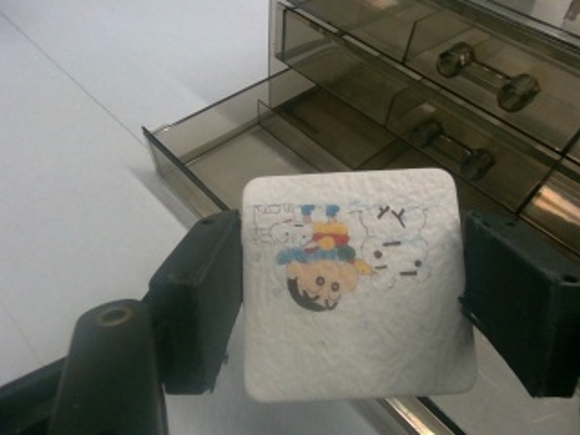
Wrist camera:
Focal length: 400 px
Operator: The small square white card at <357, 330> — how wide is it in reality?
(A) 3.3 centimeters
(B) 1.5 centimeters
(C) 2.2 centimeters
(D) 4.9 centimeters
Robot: D
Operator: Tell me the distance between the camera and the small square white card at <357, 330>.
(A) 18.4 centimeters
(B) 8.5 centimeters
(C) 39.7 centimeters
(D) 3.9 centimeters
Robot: B
